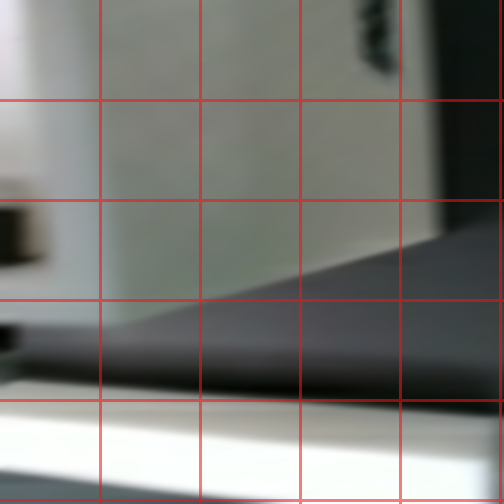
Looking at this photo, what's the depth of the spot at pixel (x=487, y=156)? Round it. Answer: 16 cm
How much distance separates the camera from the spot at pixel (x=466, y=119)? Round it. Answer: 16 cm
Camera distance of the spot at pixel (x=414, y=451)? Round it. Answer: 15 cm
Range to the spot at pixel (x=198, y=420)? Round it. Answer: 17 cm
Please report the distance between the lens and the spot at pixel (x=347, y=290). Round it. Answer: 17 cm
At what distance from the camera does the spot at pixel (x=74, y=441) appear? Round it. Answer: 16 cm
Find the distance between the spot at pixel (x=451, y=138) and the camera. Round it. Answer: 16 cm
